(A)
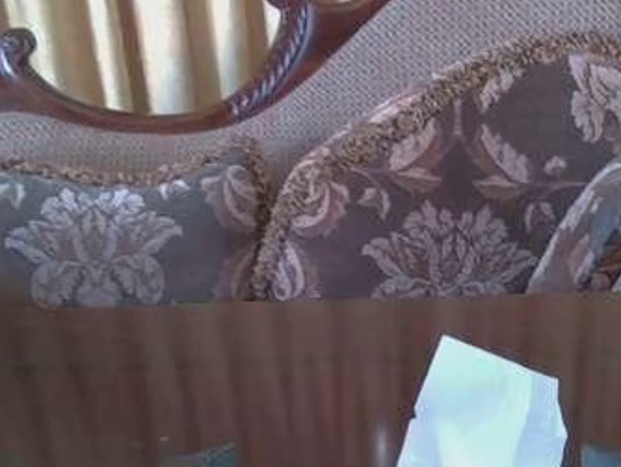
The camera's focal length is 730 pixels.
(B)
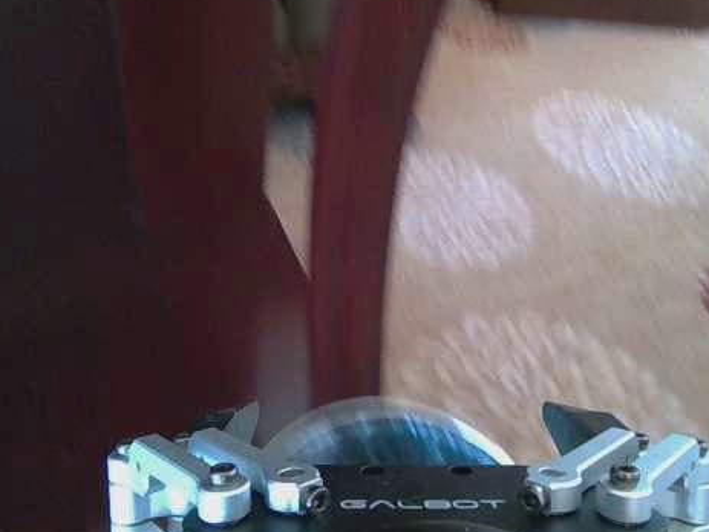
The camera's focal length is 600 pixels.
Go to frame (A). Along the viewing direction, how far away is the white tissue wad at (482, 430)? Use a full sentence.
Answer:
The distance between the lens and the white tissue wad at (482, 430) is 0.21 m.
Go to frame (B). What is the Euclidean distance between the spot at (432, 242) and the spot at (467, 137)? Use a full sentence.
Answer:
Between the spot at (432, 242) and the spot at (467, 137), the distance is 0.37 m.
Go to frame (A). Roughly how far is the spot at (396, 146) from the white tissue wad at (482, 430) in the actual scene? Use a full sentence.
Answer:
The straight-line distance between the spot at (396, 146) and the white tissue wad at (482, 430) is 1.12 m.
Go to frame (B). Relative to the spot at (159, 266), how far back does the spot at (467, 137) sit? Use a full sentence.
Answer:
How much farther the spot at (467, 137) is than the spot at (159, 266) from the camera: 0.49 m.
